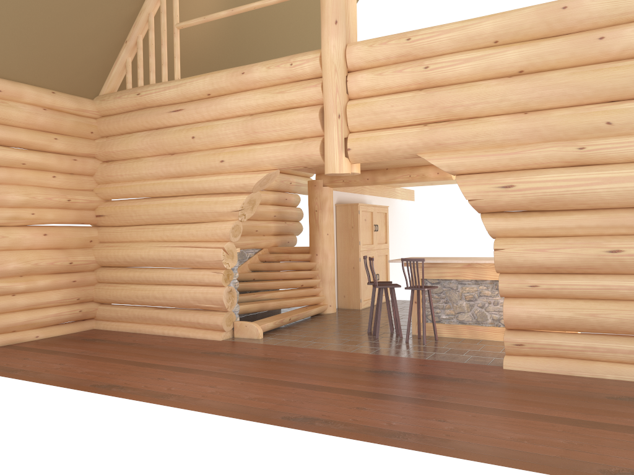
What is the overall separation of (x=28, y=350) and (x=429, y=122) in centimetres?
699

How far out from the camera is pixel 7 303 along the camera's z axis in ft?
29.7

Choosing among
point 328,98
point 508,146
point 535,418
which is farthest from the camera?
point 328,98

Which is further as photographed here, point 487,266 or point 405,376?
point 487,266

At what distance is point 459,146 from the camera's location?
718 centimetres

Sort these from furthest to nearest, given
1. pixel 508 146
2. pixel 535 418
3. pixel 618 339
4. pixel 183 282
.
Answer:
pixel 183 282 > pixel 508 146 > pixel 618 339 > pixel 535 418

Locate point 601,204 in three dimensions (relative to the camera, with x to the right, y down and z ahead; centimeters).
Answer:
(331, -38, 638)

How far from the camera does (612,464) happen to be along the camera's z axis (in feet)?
13.1

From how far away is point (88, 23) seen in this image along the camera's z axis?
947 centimetres

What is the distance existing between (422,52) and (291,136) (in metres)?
2.30

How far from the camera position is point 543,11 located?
6639 millimetres

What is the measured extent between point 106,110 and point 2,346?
181 inches

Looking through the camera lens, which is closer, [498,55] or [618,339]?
[618,339]

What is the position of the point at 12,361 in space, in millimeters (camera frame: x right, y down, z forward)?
(-4325, 1764, 7803)

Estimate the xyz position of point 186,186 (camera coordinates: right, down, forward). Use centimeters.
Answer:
(-225, -88, 944)

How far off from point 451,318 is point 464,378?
262cm

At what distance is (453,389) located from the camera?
19.6 ft

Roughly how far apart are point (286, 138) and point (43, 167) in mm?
4417

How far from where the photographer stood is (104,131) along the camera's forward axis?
10.5m

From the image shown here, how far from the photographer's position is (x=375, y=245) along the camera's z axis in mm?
13182

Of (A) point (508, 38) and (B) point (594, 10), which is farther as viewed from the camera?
(A) point (508, 38)

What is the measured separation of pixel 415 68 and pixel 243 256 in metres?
5.82

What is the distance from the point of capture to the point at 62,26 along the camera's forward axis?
9179 mm
